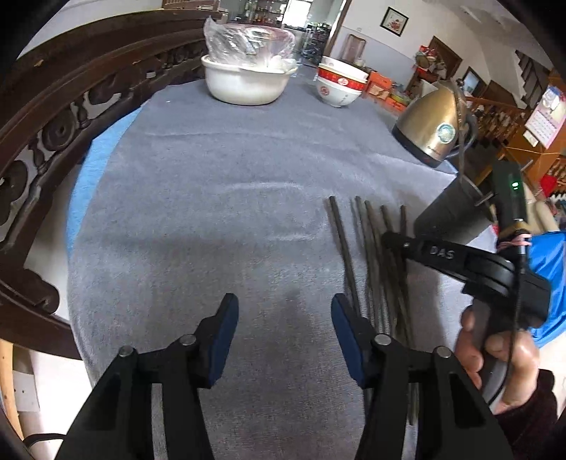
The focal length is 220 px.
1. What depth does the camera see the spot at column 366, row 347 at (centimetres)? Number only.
7.3
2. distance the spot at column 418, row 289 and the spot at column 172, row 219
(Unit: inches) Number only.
10.6
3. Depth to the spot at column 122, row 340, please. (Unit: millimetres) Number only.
117
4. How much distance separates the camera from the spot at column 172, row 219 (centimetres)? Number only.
18.2
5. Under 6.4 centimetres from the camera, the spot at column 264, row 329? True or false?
False
